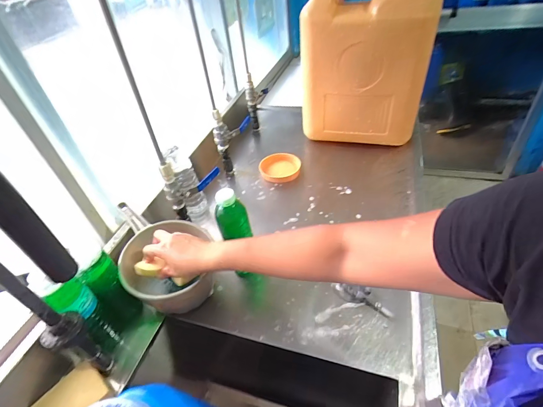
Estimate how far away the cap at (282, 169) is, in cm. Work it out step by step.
Opposite edges: (258, 168), (301, 168)
Real size ≈ 12.2 cm
Apparent size = 301 − 258 = 43 px
Focal length ≈ 310 px
Distance = focal length × real size / apparent size = 310 × 12.2 / 43 = 88.0 cm
